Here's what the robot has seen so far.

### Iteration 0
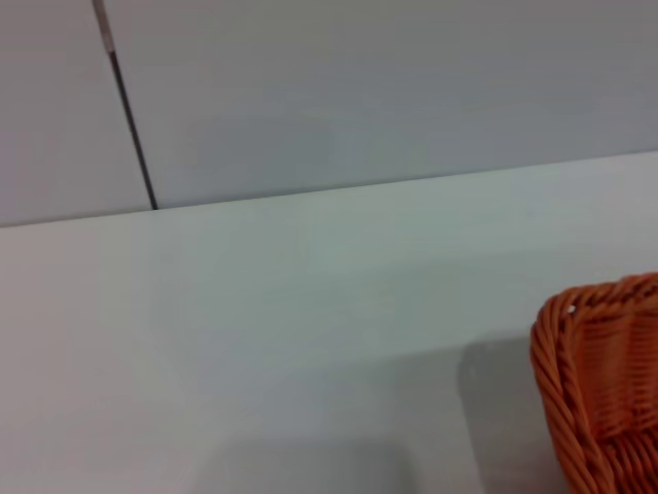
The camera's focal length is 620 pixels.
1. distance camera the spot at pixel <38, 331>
372 mm
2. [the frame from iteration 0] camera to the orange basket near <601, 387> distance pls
312 mm
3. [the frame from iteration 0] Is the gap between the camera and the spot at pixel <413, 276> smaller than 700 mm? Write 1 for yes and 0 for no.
1

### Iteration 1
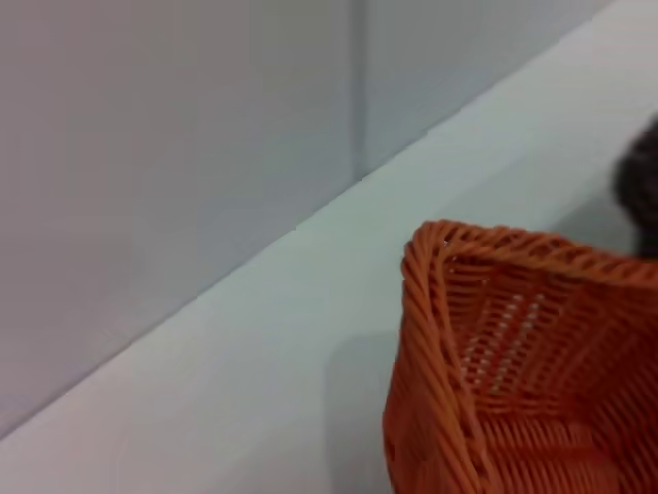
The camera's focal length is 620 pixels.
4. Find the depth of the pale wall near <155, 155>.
348 mm
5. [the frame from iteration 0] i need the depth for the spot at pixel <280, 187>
447 mm
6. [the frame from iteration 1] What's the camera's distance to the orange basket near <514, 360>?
335 mm
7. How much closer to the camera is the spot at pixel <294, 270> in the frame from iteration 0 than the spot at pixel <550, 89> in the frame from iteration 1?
143 mm
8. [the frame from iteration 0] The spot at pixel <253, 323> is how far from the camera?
375 mm
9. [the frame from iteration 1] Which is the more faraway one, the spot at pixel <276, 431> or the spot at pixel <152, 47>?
The spot at pixel <276, 431>
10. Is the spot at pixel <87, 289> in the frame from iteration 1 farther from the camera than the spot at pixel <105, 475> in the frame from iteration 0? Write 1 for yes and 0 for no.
1
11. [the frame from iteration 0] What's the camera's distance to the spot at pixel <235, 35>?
358 mm
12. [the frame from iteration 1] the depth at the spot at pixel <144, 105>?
323 mm
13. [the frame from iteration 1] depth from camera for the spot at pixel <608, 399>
339 mm
